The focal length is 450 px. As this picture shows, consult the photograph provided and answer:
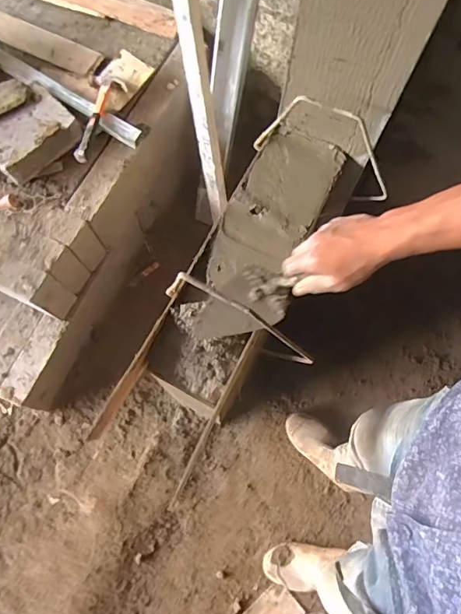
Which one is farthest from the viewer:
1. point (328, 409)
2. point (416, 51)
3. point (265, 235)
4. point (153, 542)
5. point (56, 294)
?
point (328, 409)

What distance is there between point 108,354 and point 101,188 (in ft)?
1.799

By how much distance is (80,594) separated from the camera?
1153mm

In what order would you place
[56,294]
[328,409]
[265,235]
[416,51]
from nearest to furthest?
[416,51] → [265,235] → [56,294] → [328,409]

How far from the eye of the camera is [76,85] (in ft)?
3.725

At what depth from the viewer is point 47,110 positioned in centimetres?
102.7

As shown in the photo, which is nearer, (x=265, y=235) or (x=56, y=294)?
(x=265, y=235)

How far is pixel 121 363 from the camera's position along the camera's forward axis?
1424 millimetres

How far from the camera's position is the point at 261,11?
110.6 centimetres

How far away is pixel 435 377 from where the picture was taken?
1336 mm

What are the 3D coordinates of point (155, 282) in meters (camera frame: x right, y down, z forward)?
(-0.244, -0.081, 1.468)

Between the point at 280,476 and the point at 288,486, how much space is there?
0.033 m

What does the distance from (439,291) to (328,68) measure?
1.045 meters

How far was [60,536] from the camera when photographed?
47.05 inches

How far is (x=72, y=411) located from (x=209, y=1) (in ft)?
3.862

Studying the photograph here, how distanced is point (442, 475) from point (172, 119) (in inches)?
44.80

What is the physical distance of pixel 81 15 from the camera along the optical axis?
1.192 m

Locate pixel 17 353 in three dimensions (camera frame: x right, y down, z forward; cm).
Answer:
(-53.8, 11.6, 116.1)

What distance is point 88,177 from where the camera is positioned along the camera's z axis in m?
1.092

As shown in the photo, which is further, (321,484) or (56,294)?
(321,484)

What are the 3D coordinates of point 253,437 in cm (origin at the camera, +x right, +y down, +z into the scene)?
(6.8, 37.3, 130.3)

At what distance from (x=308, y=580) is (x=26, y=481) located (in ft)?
2.553
